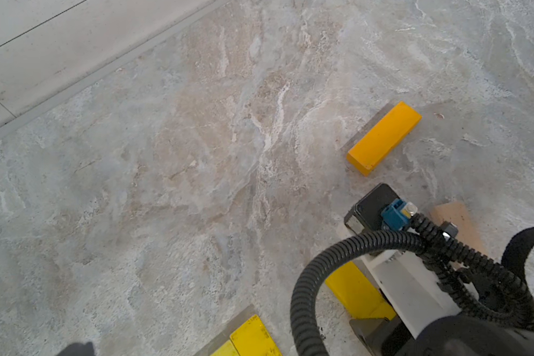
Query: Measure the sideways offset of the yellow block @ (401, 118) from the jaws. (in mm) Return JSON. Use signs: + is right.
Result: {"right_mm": 148}
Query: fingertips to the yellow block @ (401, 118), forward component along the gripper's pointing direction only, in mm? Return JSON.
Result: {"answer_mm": 303}
